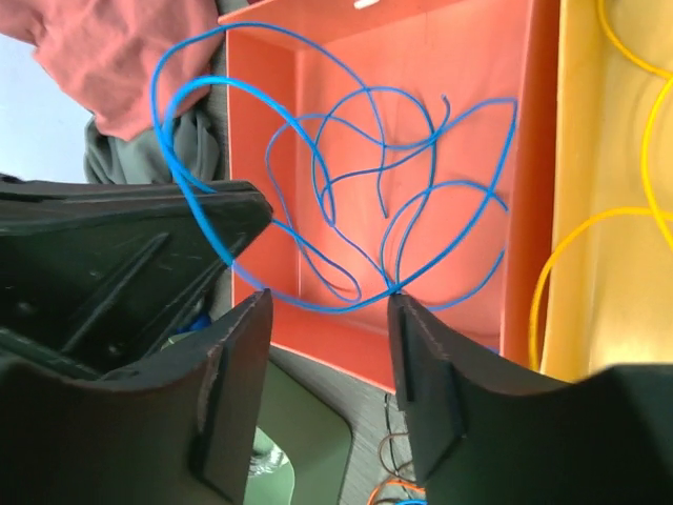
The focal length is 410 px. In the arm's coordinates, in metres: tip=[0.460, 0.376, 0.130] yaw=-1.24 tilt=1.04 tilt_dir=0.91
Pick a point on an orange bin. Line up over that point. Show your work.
Orange bin: pixel (470, 52)
Going straight down, the gripper lands at: (462, 276)
Error right in the image ≈ 0.005 m
Error up in the image ≈ 0.117 m
Image right, in the arm's axes = (cos(yaw), sin(yaw)) = (cos(-1.24), sin(-1.24)) = (0.325, -0.946)
Image up, in the arm's axes = (-sin(yaw), cos(yaw)) = (0.946, 0.325)
Move = error right × image right + error up × image up = 0.005 × (0.325, -0.946) + 0.117 × (0.946, 0.325) = (0.112, 0.033) m
New position = tip + move = (0.460, 0.376) + (0.112, 0.033) = (0.572, 0.409) m
Length of the move = √(0.112² + 0.033²) = 0.117 m
Lined up before moving (within 0.02 m)? 0.117 ≥ 0.02, so no
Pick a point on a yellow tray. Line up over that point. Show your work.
Yellow tray: pixel (611, 288)
Going straight down, the gripper lands at: (462, 276)
Error right in the image ≈ 0.070 m
Error up in the image ≈ 0.001 m
Image right, in the arm's axes = (cos(yaw), sin(yaw)) = (cos(-1.24), sin(-1.24)) = (0.325, -0.946)
Image up, in the arm's axes = (-sin(yaw), cos(yaw)) = (0.946, 0.325)
Move = error right × image right + error up × image up = 0.070 × (0.325, -0.946) + 0.001 × (0.946, 0.325) = (0.024, -0.066) m
New position = tip + move = (0.460, 0.376) + (0.024, -0.066) = (0.484, 0.310) m
Length of the move = √(0.024² + (-0.066)²) = 0.070 m
Lined up before moving (within 0.02 m)? 0.070 ≥ 0.02, so no
